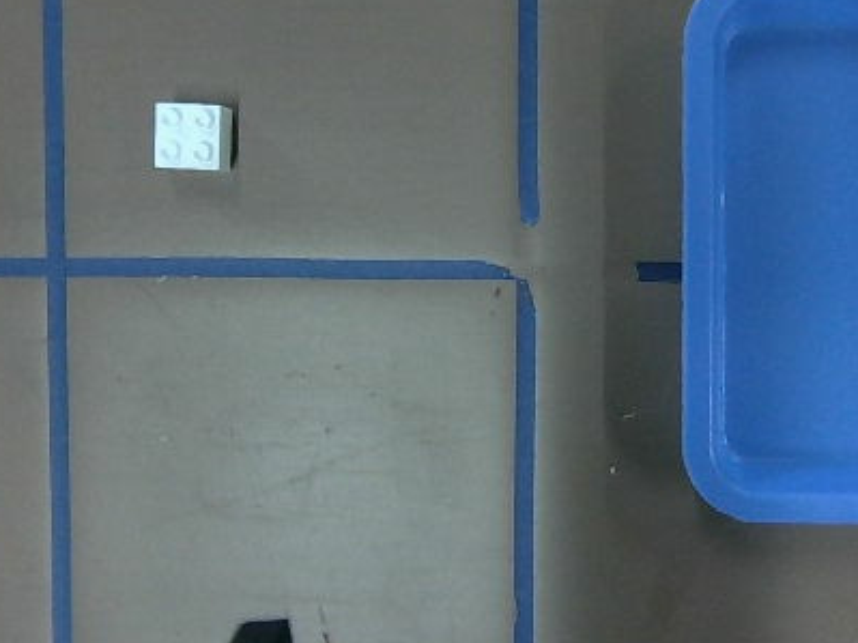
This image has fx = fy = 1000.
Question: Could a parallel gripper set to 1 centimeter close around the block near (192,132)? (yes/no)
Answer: no

